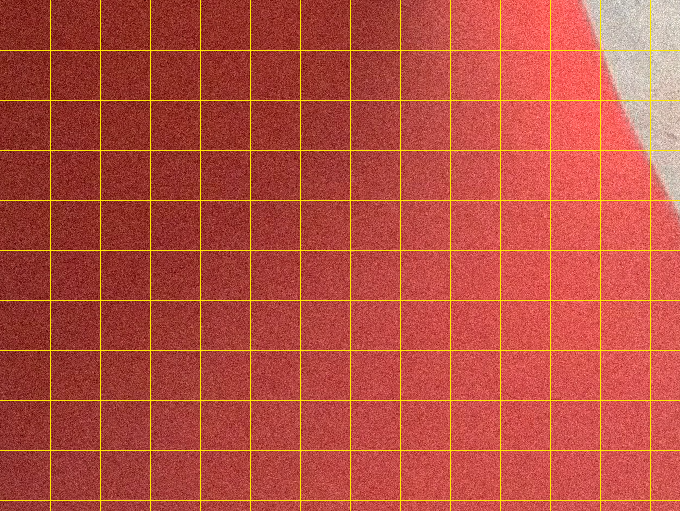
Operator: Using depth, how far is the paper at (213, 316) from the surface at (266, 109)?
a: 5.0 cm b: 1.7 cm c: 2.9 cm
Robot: b
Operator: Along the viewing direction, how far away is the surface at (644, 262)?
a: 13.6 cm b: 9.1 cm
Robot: b
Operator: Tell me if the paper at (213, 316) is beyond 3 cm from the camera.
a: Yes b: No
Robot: a
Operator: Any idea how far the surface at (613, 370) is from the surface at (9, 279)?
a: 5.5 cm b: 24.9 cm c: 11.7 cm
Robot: a
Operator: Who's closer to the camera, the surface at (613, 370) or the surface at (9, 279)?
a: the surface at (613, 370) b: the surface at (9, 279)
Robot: b
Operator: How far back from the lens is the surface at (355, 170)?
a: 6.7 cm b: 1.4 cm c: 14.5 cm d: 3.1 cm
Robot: a
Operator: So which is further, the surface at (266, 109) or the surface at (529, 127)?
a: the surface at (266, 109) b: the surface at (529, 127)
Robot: b
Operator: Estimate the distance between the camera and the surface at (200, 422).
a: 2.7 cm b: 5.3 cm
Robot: b
